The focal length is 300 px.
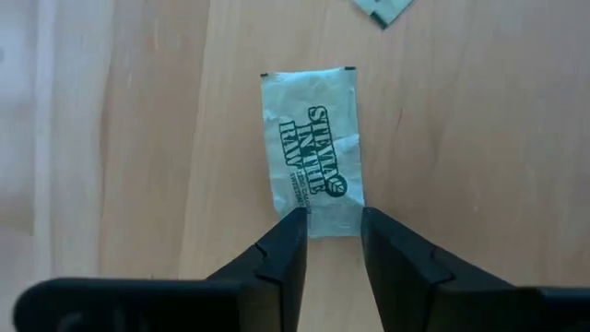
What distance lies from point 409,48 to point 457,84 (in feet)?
0.065

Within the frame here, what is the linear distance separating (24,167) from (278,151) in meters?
0.145

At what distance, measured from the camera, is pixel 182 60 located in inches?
4.89

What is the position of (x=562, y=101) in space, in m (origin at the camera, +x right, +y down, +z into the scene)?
(0.081, -0.020, 0.090)

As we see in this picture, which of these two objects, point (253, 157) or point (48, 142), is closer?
point (253, 157)

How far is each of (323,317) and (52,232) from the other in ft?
0.484

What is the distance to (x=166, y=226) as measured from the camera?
0.135 metres

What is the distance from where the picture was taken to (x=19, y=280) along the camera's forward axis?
16.7cm

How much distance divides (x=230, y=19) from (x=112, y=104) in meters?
0.068

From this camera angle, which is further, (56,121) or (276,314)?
(56,121)

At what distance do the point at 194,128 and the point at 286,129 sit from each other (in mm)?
41

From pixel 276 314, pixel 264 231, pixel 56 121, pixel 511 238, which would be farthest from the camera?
pixel 56 121

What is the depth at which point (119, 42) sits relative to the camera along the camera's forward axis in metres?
0.132

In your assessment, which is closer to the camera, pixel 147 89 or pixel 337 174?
pixel 337 174

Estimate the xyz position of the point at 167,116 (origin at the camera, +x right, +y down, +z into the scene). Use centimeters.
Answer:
(-5.7, -2.3, 12.9)

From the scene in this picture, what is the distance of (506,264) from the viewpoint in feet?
0.323

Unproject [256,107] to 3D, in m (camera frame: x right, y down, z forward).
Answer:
(-0.016, -0.024, 0.117)

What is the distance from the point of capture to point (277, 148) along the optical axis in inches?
4.50

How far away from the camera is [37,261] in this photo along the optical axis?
16.2cm

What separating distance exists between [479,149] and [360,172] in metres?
0.039

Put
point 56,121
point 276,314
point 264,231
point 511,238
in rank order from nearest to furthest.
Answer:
1. point 276,314
2. point 511,238
3. point 264,231
4. point 56,121

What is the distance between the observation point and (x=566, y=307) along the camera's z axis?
0.034 meters

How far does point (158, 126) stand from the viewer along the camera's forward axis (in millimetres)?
131
